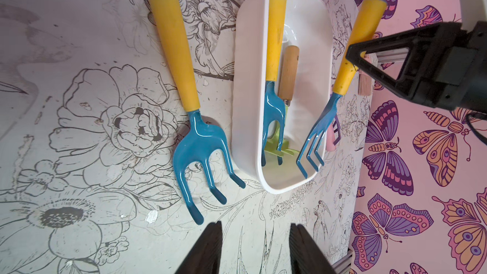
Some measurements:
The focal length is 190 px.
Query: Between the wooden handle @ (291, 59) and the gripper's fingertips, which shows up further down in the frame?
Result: In the frame, the gripper's fingertips appear further down.
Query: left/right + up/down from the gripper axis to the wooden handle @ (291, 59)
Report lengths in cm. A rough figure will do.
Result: The in-plane displacement from the gripper axis to the wooden handle @ (291, 59) amounts to 5 cm to the right and 5 cm up.
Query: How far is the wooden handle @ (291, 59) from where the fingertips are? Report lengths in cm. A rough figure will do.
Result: Looks like 26 cm.
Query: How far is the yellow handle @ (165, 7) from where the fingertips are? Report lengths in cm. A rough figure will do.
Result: Looks like 18 cm.
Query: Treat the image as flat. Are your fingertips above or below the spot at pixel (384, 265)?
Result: The fingertips appear above the spot at pixel (384, 265) in the image.
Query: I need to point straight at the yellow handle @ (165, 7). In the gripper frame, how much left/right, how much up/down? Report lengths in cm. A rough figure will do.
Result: The gripper should go 8 cm to the left and 10 cm up.
